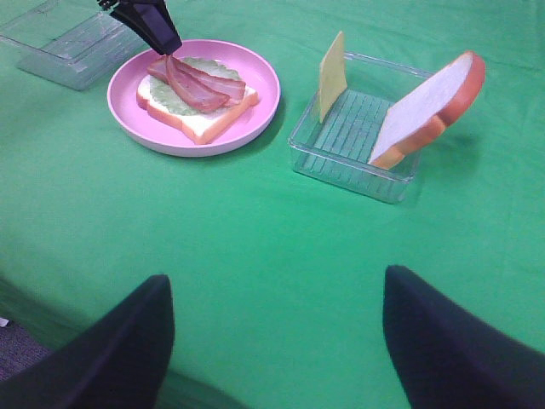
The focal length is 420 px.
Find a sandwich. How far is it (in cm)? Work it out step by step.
Position in the image: (196, 95)
Edge pixels: (149, 66), (235, 119)
Span in the image = √((235 - 149)² + (119 - 66)²) = 101 px
Physical span ≈ 12.7 cm
Distance from the camera = focal length · physical span / span in the image = 420 · 12.7 / 101 = 52.8 cm
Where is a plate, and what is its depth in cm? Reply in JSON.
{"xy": [150, 132], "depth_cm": 49.8}
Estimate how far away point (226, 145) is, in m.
0.462
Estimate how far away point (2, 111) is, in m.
0.515
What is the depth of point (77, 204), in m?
0.433
